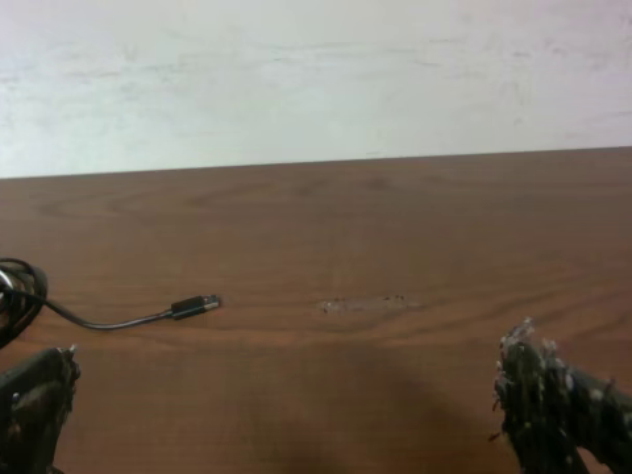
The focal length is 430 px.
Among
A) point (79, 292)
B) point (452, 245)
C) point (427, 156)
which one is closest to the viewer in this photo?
point (79, 292)

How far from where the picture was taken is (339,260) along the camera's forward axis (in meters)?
0.412

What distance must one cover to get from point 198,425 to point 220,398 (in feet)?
0.076

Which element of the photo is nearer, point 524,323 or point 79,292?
point 524,323

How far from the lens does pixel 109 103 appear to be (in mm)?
557

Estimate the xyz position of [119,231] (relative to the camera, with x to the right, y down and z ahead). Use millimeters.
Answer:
(-225, -7, 469)

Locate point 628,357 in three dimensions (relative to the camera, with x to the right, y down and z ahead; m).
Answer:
(0.213, 0.082, 0.310)

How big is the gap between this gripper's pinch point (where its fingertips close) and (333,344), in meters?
0.234

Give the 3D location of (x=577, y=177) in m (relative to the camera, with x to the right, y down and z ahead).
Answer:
(0.316, -0.073, 0.546)

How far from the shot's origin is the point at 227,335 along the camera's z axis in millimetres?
332

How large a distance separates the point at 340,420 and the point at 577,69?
54.5 cm

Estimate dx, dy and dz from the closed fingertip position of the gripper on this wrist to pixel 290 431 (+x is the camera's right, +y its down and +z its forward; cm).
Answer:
(-0.7, 8.6, 16.9)

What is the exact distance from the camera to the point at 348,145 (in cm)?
60.7

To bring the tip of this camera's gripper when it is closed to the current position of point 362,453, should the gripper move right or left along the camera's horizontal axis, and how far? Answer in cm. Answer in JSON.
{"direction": "right", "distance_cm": 3.6}

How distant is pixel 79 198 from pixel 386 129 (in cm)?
42.6

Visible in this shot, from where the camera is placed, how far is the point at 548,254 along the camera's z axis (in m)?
0.410

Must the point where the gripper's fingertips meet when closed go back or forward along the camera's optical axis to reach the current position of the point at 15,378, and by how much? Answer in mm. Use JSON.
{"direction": "back", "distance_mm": 17}

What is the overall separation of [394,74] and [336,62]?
77 mm

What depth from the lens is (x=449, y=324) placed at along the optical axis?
0.339m

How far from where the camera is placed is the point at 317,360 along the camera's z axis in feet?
1.019

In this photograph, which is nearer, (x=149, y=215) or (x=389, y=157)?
(x=149, y=215)

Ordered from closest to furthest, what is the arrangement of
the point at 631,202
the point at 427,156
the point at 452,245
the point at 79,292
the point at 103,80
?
the point at 79,292 < the point at 452,245 < the point at 631,202 < the point at 103,80 < the point at 427,156

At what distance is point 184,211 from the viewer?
0.503 m

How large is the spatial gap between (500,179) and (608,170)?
135 millimetres

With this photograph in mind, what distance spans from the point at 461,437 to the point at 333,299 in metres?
0.143

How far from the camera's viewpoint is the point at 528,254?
0.413 meters
